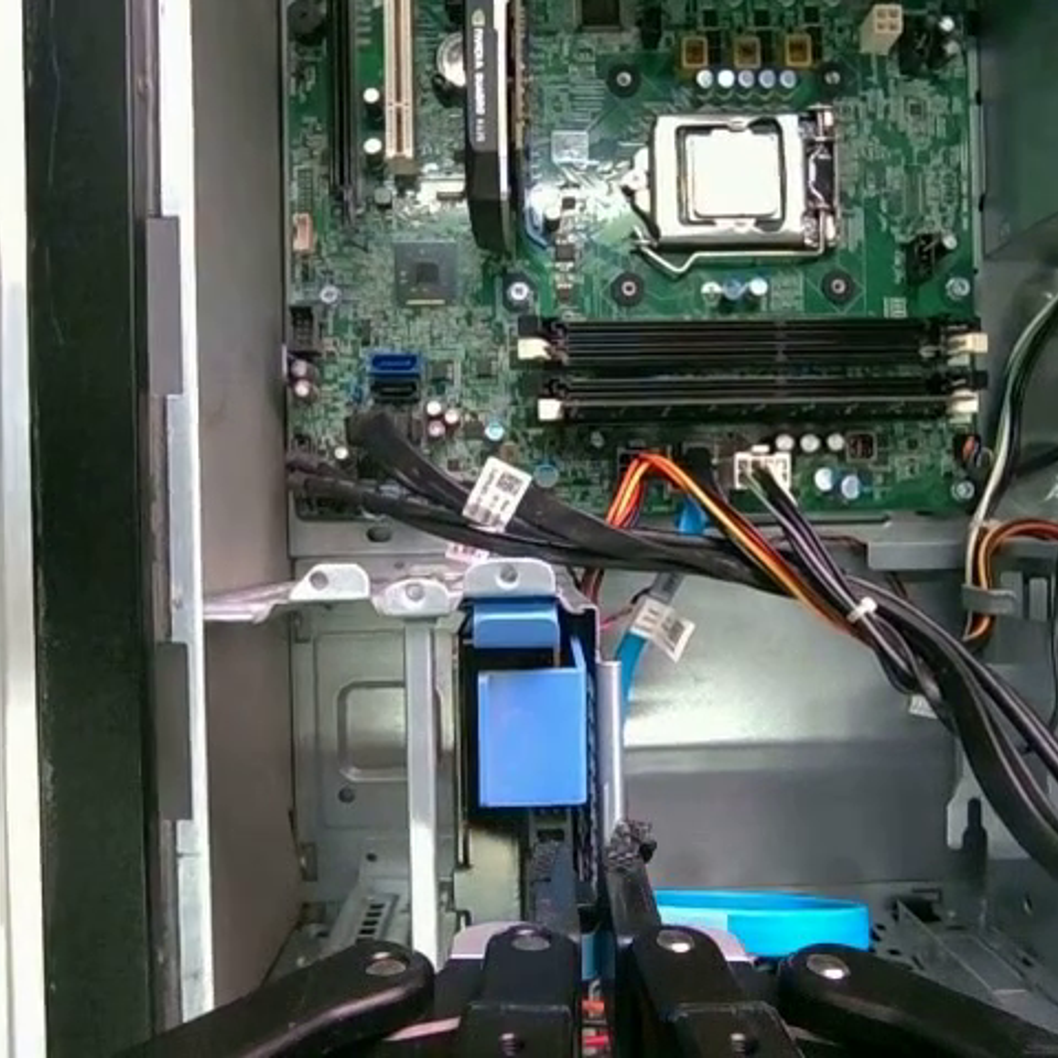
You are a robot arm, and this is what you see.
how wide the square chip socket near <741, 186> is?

0.048 m

